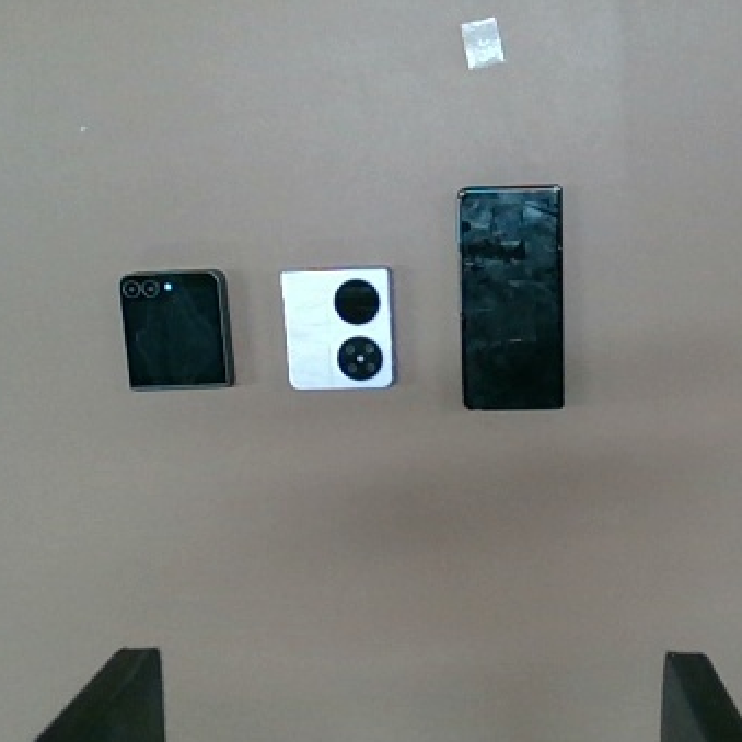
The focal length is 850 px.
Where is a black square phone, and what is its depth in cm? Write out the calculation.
Location: (176, 329)
Opposite edges: (174, 273), (179, 389)
Size in the image = sqrt((179 - 174)^2 + (389 - 273)^2) = 116 px
Actual size: about 8.3 cm
Distance = focal length * actual size / size in the image = 850 * 8.3 / 116 = 60.8 cm
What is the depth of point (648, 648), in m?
0.650
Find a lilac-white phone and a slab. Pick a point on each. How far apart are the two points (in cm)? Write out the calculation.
Lilac-white phone: pixel (340, 329), depth: about 59.4 cm
Slab: pixel (513, 296), depth: about 58.8 cm
Offset across the image: about 12.3 cm
Depth offset = 59.4 - 58.8 = 0.6 cm
Straight-line distance = sqrt(offset across the image^2 + depth offset^2) = sqrt(12.3^2 + 0.6^2) = 12.3 cm
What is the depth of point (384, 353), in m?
0.596
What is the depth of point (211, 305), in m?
0.592
